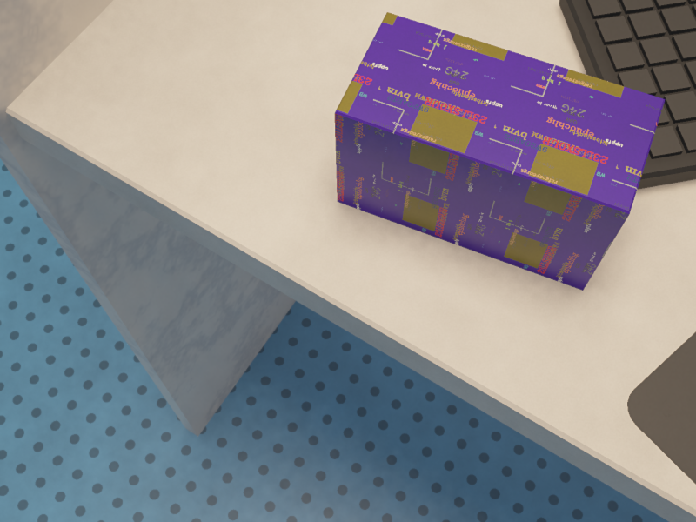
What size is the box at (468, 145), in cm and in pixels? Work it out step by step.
Actual span ≈ 13.1 cm
Edges: (339, 105), (634, 198)
Span in pixels = √((634 − 339)² + (198 − 105)²) = 309 px
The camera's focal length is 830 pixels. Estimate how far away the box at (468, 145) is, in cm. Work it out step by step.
Distance = focal length × actual span / span in pixels = 830 × 13.1 / 309 = 35.2 cm
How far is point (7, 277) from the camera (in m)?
1.17
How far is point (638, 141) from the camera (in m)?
0.36
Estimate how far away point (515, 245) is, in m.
0.40
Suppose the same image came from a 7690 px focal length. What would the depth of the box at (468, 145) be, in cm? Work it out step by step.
Distance = focal length × actual span / span in pixels = 7690 × 13.1 / 309 = 326.0 cm
